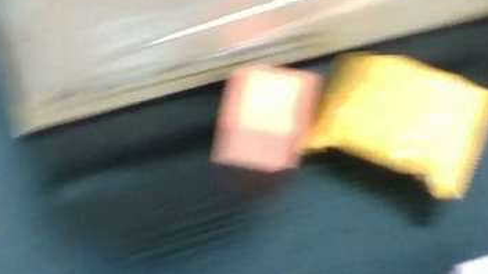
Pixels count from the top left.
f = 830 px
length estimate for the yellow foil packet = 4 inches
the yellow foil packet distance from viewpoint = 18 inches
